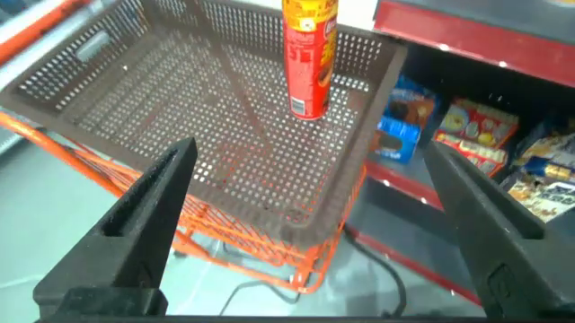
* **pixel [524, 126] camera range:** 714 millimeters.
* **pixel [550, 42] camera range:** 352 millimeters.
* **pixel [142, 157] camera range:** 410 millimeters.
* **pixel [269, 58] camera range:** 555 millimeters.
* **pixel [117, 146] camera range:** 419 millimeters.
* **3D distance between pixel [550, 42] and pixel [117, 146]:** 579 millimeters.
